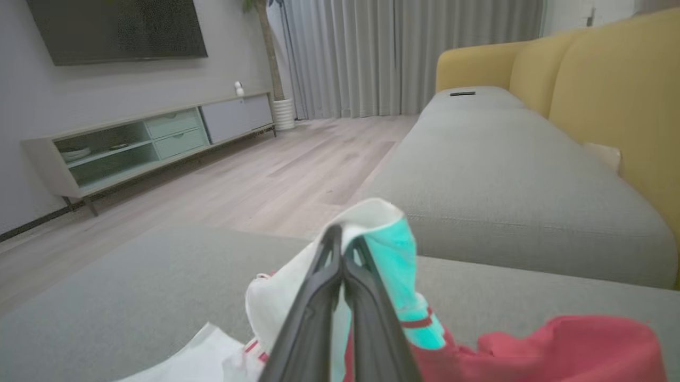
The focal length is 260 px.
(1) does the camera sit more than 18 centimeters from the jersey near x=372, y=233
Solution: no
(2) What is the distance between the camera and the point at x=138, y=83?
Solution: 202 centimeters
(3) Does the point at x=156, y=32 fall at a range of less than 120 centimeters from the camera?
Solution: no
